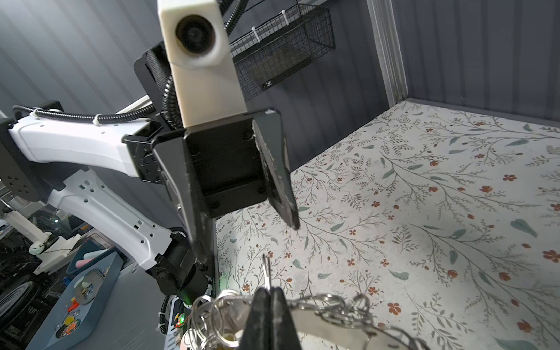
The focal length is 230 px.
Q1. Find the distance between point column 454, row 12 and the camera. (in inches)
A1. 20.8 inches

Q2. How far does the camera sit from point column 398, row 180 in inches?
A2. 20.1 inches

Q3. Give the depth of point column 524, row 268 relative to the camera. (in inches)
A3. 12.1 inches

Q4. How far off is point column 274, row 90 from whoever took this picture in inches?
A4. 27.3 inches

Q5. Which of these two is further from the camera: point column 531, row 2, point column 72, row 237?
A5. Point column 72, row 237

